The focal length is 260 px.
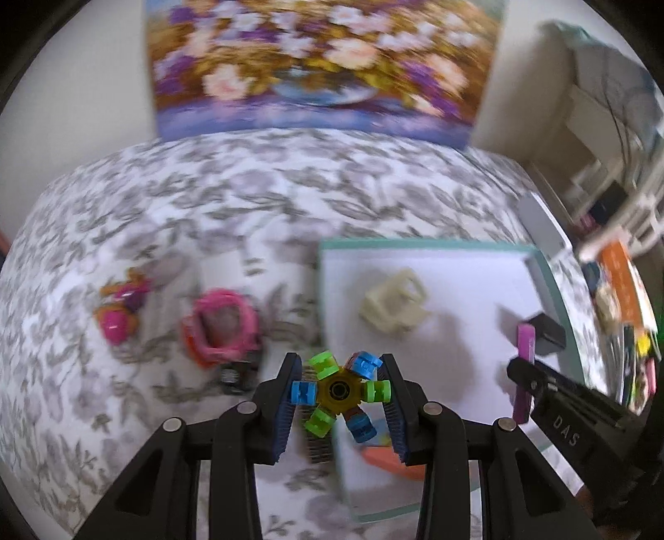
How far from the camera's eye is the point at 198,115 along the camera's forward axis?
31.6cm

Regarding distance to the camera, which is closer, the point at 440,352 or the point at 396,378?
the point at 396,378

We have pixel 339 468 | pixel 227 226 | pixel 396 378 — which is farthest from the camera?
pixel 227 226

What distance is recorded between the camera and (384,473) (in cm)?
16.2

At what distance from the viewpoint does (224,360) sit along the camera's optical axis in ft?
0.511

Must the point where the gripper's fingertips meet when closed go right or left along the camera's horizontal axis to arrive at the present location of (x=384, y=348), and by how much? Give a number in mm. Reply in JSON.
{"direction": "right", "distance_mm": 41}

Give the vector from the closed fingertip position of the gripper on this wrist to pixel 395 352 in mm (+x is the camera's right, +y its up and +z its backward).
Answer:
(51, -17, -79)

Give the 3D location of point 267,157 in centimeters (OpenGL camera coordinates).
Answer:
(-9.8, 19.1, -31.6)

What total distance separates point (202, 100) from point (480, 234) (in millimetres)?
484

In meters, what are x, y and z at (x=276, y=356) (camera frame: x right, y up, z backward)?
(-0.050, -0.053, -0.202)

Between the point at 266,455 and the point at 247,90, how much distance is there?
18.05 inches

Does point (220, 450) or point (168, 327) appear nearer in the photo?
point (220, 450)

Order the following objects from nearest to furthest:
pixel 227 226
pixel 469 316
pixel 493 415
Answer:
pixel 493 415
pixel 469 316
pixel 227 226

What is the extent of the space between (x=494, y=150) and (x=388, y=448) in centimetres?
62.6

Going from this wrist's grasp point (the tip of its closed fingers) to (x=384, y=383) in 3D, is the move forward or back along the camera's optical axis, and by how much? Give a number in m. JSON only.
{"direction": "back", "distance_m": 0.035}

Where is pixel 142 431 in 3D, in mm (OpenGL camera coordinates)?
(-173, -124, -152)

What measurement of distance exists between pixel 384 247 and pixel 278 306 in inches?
4.42

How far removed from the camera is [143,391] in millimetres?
169

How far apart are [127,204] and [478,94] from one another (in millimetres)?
597

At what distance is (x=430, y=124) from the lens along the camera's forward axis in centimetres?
35.6

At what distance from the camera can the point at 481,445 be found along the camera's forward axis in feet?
0.204

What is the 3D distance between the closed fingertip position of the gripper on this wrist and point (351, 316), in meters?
0.093

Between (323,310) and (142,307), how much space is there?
7.33 inches

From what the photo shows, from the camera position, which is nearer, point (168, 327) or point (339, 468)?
point (339, 468)

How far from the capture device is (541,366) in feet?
0.477

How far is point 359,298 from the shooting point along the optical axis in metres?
0.230

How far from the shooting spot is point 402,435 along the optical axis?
73 mm
